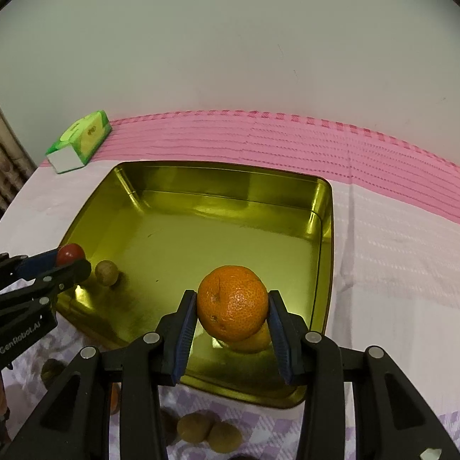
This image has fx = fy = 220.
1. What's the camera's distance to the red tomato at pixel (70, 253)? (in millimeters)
Around 145 millimeters
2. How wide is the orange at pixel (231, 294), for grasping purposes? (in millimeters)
Around 36 millimeters
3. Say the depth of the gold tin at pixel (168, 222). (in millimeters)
Around 227 millimeters
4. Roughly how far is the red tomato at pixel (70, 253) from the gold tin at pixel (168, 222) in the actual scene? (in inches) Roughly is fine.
Around 4 inches
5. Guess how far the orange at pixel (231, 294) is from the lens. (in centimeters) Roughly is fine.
Around 10 centimeters
